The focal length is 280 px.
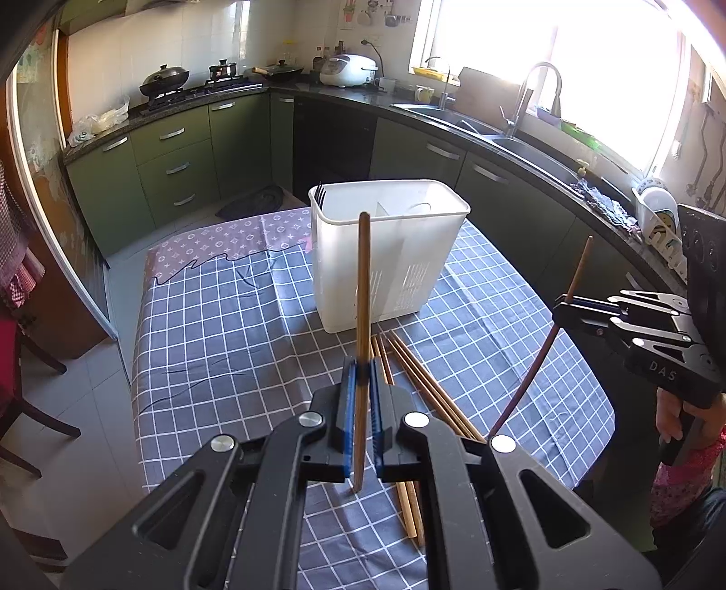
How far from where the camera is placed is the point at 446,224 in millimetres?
241

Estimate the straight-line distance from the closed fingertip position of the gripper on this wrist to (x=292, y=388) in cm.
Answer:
16.8

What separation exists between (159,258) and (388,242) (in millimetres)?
379

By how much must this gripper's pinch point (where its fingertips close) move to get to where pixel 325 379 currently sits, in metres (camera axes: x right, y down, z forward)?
(-0.037, 0.051, 0.153)

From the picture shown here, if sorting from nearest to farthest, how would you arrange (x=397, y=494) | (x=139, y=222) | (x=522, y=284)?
(x=397, y=494)
(x=522, y=284)
(x=139, y=222)

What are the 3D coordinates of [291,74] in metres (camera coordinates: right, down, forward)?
(-0.458, -1.483, 1.375)

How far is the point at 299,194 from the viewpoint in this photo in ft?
5.343

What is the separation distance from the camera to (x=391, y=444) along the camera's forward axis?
2.90 inches

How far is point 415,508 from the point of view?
0.199m

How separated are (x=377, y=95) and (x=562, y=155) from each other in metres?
0.932

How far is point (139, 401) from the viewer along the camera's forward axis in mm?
226

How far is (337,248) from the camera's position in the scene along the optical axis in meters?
0.218

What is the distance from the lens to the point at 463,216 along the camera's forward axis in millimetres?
240

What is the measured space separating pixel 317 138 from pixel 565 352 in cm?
137.6

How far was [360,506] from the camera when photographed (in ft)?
0.659

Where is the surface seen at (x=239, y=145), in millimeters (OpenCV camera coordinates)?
(-750, -937, 1421)

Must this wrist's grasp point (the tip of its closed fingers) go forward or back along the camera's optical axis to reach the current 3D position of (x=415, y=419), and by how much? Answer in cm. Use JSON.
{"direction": "back", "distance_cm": 5.2}

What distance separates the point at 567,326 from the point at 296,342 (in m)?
0.266

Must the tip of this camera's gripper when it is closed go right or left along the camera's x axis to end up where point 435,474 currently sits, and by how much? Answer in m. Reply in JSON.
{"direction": "right", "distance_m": 0.019}

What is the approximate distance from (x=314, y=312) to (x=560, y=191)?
746mm

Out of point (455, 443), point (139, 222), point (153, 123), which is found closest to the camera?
point (455, 443)

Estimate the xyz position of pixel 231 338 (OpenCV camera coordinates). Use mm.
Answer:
(-151, 48, 299)

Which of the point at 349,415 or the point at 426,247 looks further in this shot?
the point at 426,247

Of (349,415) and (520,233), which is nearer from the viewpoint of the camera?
(349,415)

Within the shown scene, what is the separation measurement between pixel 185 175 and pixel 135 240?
50.6 cm

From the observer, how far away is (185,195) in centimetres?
137.1

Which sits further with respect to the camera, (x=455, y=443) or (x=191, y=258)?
(x=191, y=258)
